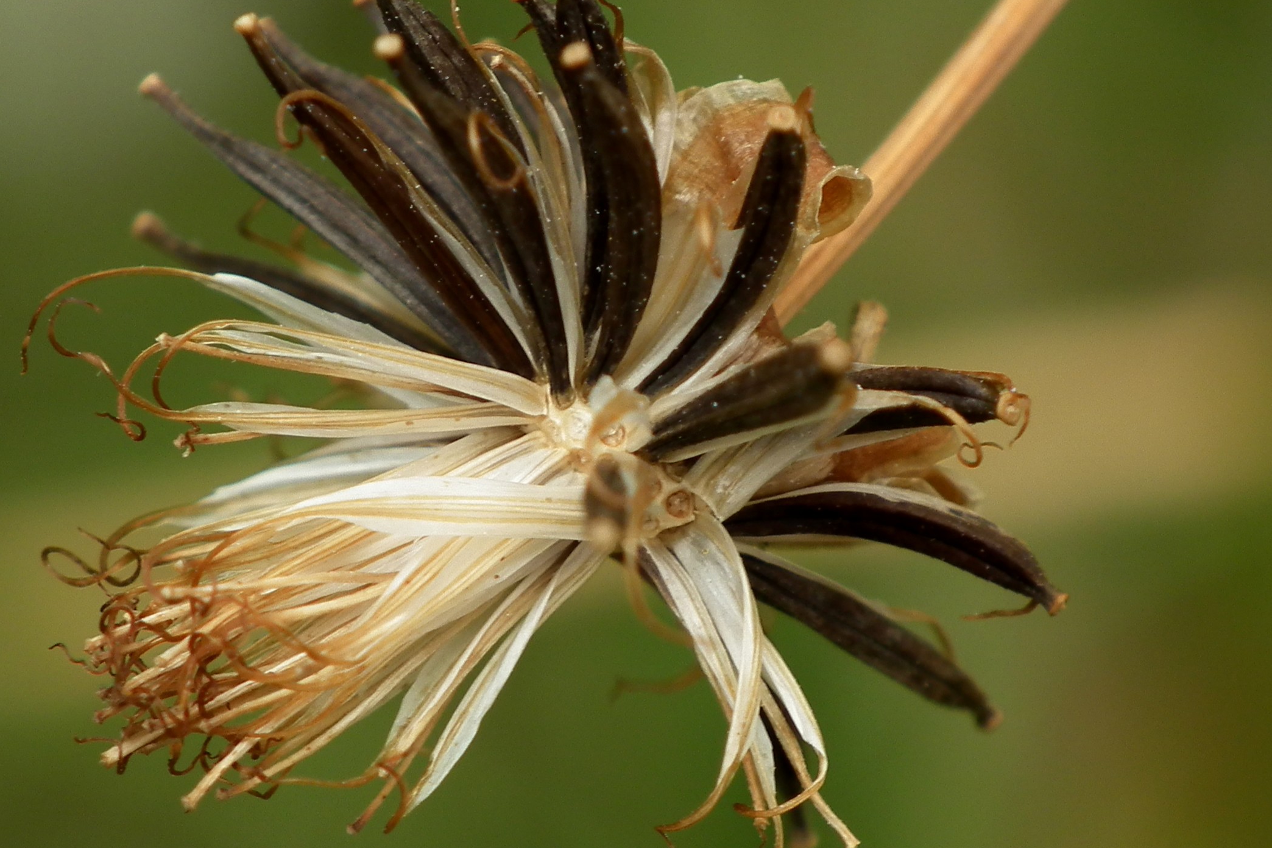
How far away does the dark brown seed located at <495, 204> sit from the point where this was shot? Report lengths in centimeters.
Approx. 2.5 cm
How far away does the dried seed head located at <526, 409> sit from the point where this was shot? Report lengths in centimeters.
Approx. 2.7 cm
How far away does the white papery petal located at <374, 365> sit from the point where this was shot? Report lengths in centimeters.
Approx. 2.8 cm
